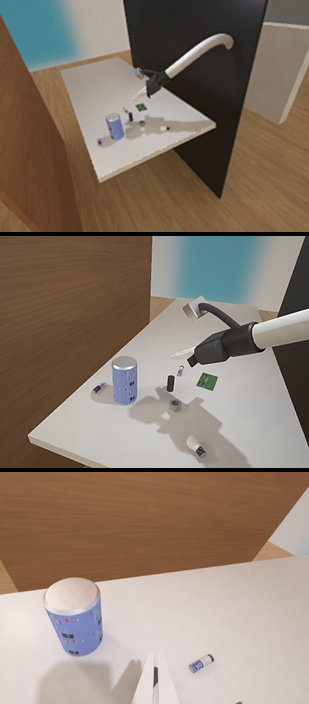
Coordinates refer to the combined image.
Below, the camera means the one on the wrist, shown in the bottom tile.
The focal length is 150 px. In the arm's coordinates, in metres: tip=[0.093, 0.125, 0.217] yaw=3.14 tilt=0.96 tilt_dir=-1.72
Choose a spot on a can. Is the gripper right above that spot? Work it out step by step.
Can: at (75, 614)
Where the gripper would land if lowered straight down: (139, 689)
Error right in the picture ≈ -0.095 m
Error up in the picture ≈ 0.042 m
Picture right, in the arm's axes = (cos(yaw), sin(yaw)) = (cos(3.14), sin(3.14)) = (-1.000, 0.002)
Picture up, in the arm's axes = (-sin(yaw), cos(yaw)) = (-0.002, -1.000)
Move = error right × picture right + error up × picture up = -0.095 × (-1.000, 0.002) + 0.042 × (-0.002, -1.000) = (0.095, -0.042) m
New position = tip + move = (0.093, 0.125) + (0.095, -0.042) = (0.188, 0.083) m
Distance to move = √(0.095² + (-0.042)²) = 0.104 m
Lined up (within 0.02 m)? 0.104 ≥ 0.02, so no
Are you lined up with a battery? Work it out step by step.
Battery: at (201, 663)
Where the gripper would land if lowered straight down: (139, 689)
Error right in the picture ≈ 0.107 m
Error up in the picture ≈ 0.042 m
Picture right, in the arm's axes = (cos(yaw), sin(yaw)) = (cos(3.14), sin(3.14)) = (-1.000, 0.002)
Picture up, in the arm's axes = (-sin(yaw), cos(yaw)) = (-0.002, -1.000)
Move = error right × picture right + error up × picture up = 0.107 × (-1.000, 0.002) + 0.042 × (-0.002, -1.000) = (-0.107, -0.042) m
New position = tip + move = (0.093, 0.125) + (-0.107, -0.042) = (-0.014, 0.083) m
Distance to move = √((-0.107)² + (-0.042)²) = 0.115 m
Lined up (within 0.02 m)? 0.115 ≥ 0.02, so no
